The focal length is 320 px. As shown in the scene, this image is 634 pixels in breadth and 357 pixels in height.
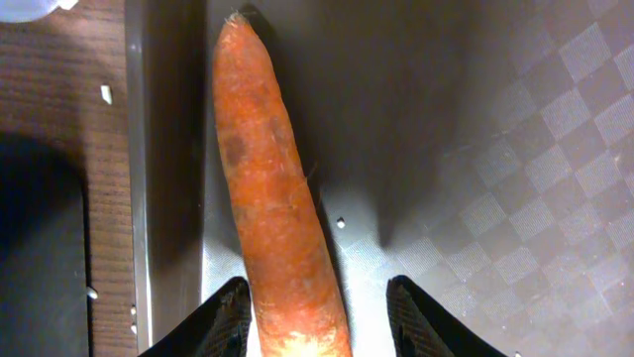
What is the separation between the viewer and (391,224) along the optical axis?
4.17 inches

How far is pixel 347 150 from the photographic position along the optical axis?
3.87 inches

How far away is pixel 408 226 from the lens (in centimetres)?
10.6

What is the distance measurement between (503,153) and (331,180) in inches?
2.17

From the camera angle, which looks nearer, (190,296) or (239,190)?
(239,190)

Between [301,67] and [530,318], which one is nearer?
[301,67]

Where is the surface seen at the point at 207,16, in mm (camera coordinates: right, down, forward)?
(-30, -44, 86)

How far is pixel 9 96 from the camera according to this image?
9.0 cm

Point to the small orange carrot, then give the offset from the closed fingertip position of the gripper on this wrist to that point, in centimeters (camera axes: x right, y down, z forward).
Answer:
(272, 198), offset (-1.1, -2.9, -1.6)

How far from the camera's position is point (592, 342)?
0.125 meters

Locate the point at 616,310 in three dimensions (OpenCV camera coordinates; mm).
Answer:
(112, 50, 121)

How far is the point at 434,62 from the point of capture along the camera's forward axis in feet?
0.303

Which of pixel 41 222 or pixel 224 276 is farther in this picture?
pixel 224 276

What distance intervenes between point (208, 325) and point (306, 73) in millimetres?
68

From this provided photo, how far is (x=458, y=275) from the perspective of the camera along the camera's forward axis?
11.3 cm

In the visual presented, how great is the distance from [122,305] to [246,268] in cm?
5.6

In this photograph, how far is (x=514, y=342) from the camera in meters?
0.123
